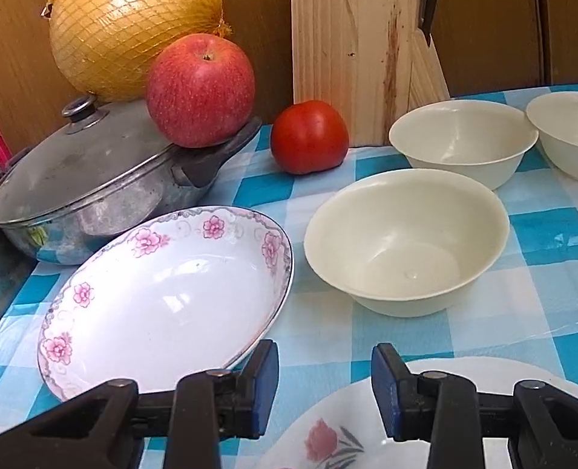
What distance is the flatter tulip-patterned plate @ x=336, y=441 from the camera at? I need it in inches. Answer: About 7.4 in
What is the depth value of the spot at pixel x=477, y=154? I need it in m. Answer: About 0.353 m
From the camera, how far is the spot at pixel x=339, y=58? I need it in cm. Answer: About 39.0 cm
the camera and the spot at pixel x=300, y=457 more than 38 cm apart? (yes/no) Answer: No
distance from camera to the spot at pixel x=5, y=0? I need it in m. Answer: About 0.466 m
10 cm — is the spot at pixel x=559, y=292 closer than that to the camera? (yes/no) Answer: No
